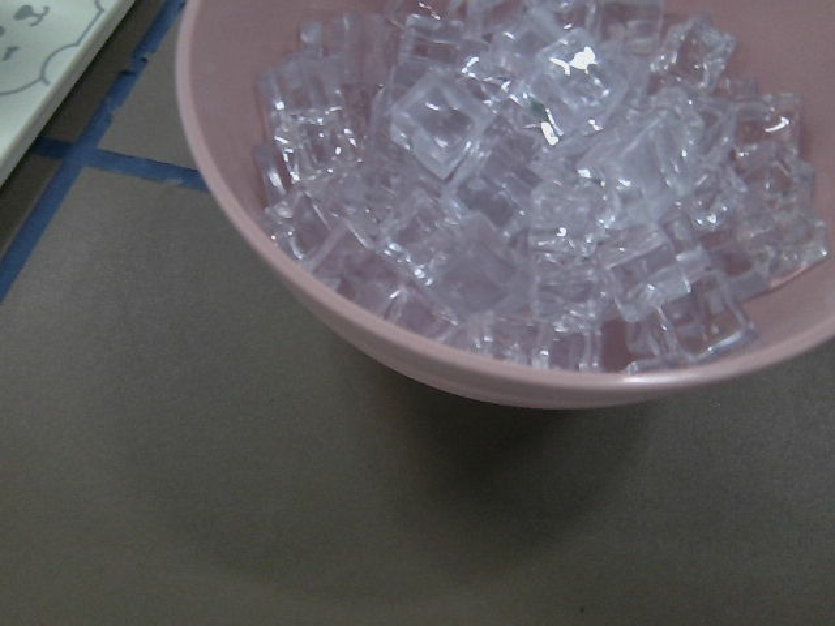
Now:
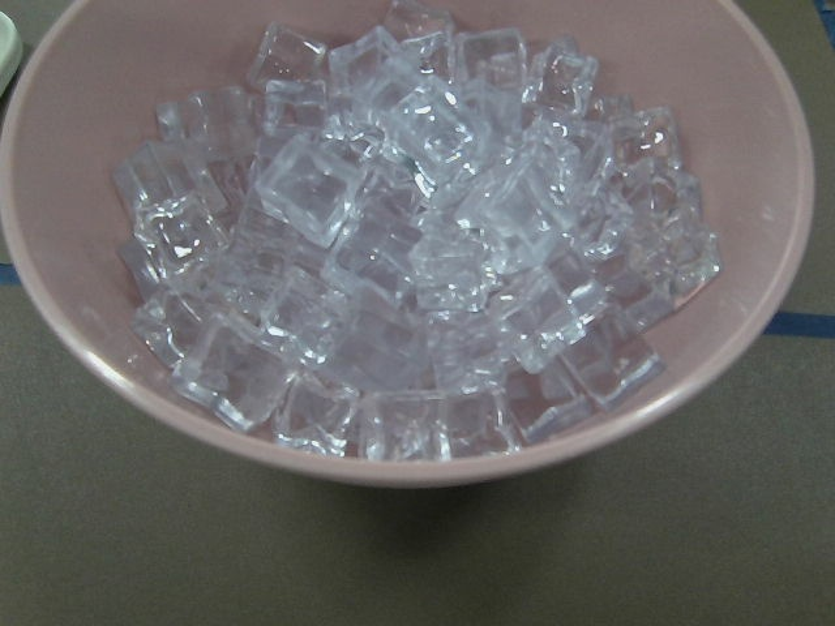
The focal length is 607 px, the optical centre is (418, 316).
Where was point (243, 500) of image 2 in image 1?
[320, 404]
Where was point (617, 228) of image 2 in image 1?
[727, 204]
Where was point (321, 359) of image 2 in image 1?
[429, 280]
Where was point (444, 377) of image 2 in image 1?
[542, 313]
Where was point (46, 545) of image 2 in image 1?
[138, 414]
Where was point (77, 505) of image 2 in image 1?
[170, 383]
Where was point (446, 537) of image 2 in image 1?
[505, 470]
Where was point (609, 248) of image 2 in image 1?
[717, 220]
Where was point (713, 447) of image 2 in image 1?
[773, 433]
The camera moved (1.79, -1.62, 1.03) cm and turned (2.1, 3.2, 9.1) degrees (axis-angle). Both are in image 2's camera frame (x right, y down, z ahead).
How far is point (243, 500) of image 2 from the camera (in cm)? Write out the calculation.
In image 1: (320, 404)
Lens distortion: small
With the camera's turn undone = (320, 404) rotated by (-2.1, -3.2, -9.1) degrees = (302, 445)
Disparity in x = 302 - 243 = 59 px
Pixels from centre = 302 - 418 = -116 px
Depth = (focal length × move right - pixels from centre × move ahead) / disparity = (607 × 1.79 - (-116) × 1.03) / 59 = (1086.53 - (-119.48)) / 59 = 1206.01 / 59 = 20.4 cm
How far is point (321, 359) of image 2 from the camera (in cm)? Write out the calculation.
In image 1: (429, 280)
Lens distortion: small
With the camera's turn undone = (429, 280) rotated by (-2.1, -3.2, -9.1) degrees = (391, 304)
Disparity in x = 391 - 321 = 70 px
Pixels from centre = 391 - 418 = -27 px
Depth = (focal length × move right - pixels from centre × move ahead) / disparity = (607 × 1.79 - (-27) × 1.03) / 70 = (1086.53 - (-27.81)) / 70 = 1114.34 / 70 = 15.9 cm
